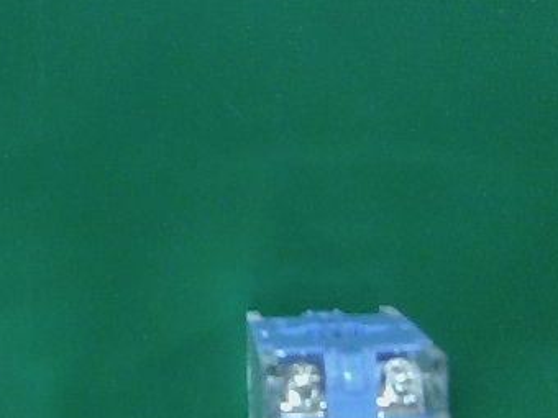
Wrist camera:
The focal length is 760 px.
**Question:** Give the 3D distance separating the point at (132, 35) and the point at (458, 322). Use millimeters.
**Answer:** Somewhere around 83 mm.

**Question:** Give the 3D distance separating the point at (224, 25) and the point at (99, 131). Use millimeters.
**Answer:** Somewhere around 30 mm.

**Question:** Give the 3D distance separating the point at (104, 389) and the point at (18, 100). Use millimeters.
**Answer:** Somewhere around 58 mm.

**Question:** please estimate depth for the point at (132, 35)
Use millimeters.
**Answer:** 138 mm.

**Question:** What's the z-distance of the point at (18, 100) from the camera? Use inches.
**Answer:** I'd say 5.4 in.

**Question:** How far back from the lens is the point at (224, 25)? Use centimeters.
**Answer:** It's roughly 14.0 cm from the lens.

